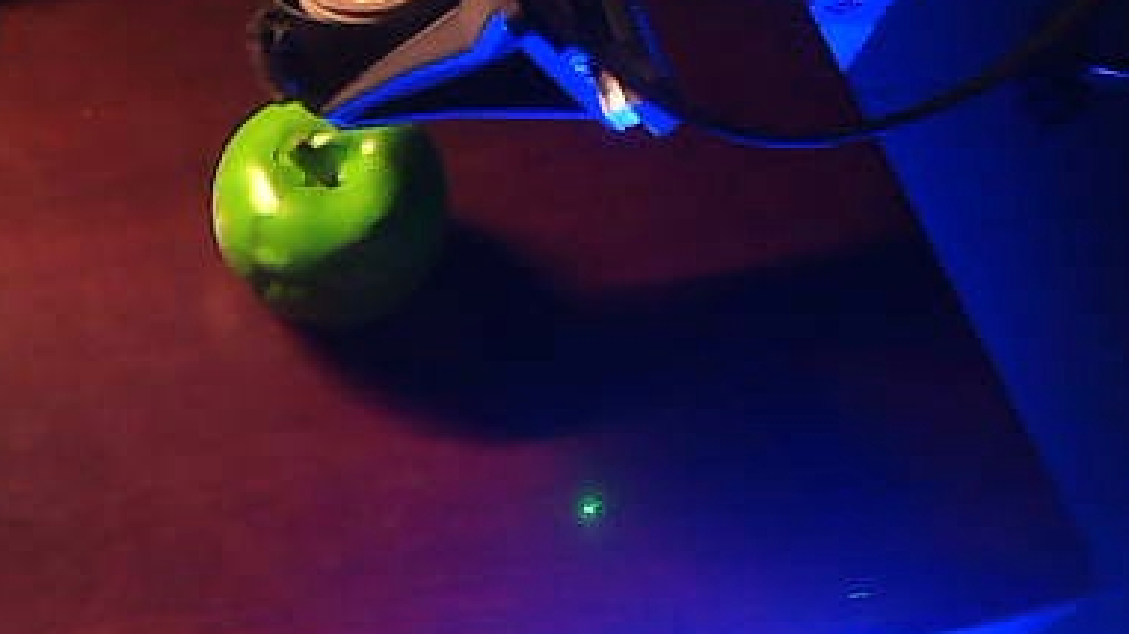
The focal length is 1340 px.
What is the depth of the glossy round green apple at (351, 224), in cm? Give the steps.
True size: about 7.9 cm
Edge pixels: (212, 196), (441, 243)
Size in pixels = sqrt((441 - 212)^2 + (243 - 196)^2) = 234 px
Distance = focal length * true size / size in pixels = 1340 * 7.9 / 234 = 45.2 cm
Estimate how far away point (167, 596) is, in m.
0.430
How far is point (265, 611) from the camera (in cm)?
43.2
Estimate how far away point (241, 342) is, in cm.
48.3
